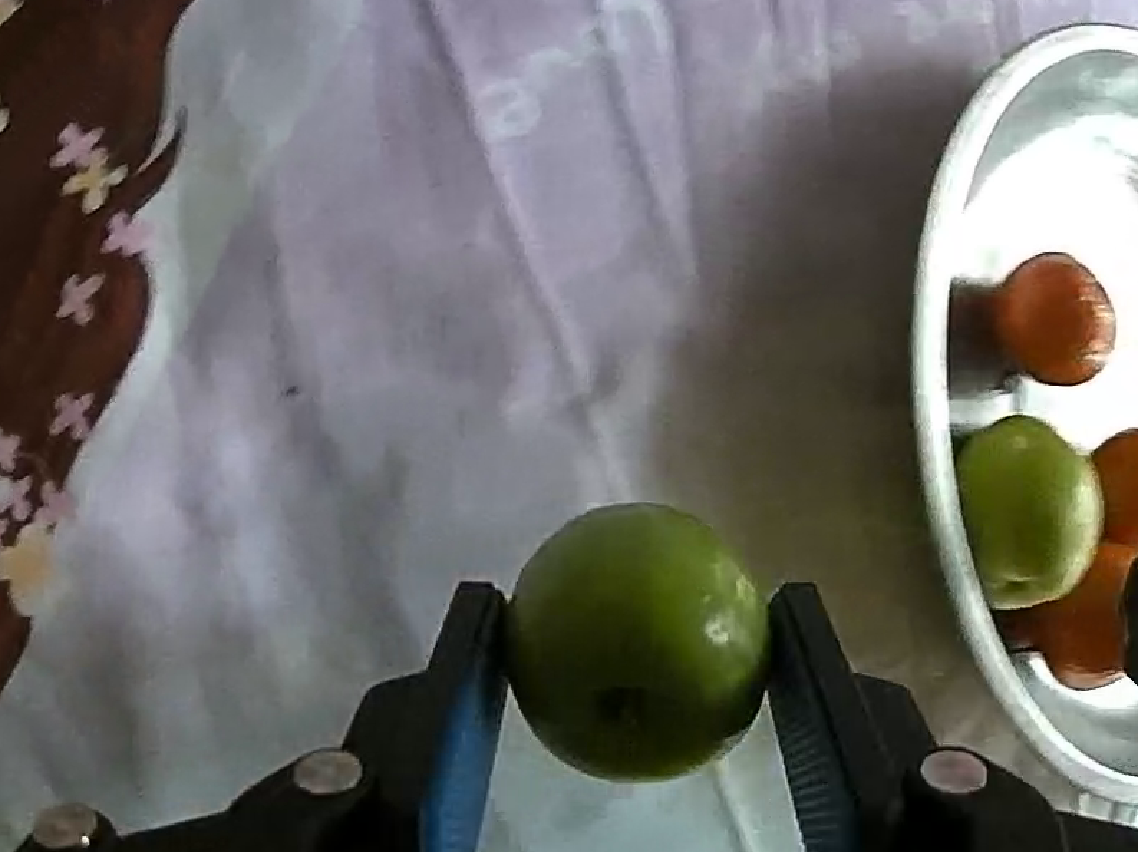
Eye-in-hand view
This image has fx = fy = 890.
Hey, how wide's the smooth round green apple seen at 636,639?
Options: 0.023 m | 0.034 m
0.034 m

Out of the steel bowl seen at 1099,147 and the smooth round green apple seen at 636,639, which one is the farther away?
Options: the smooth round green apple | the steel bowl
the steel bowl

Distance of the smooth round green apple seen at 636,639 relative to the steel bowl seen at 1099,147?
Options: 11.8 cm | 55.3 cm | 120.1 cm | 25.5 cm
25.5 cm

